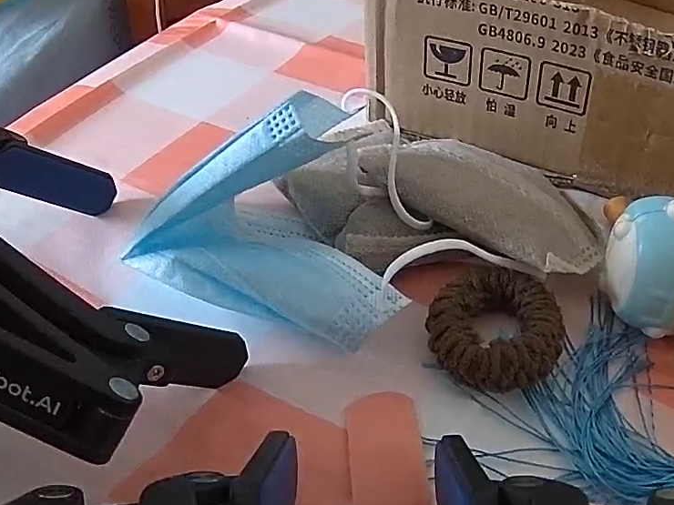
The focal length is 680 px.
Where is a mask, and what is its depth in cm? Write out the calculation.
Pixel: (255, 263)
Edge pixels: (209, 156), (363, 338)
Span in pixels = sqrt((363 - 209)^2 + (338 - 156)^2) = 238 px
True span: about 7.2 cm
Distance = focal length * true span / span in pixels = 680 * 7.2 / 238 = 20.6 cm
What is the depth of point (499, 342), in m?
0.19
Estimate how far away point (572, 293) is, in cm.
23.0
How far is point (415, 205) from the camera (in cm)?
22.4
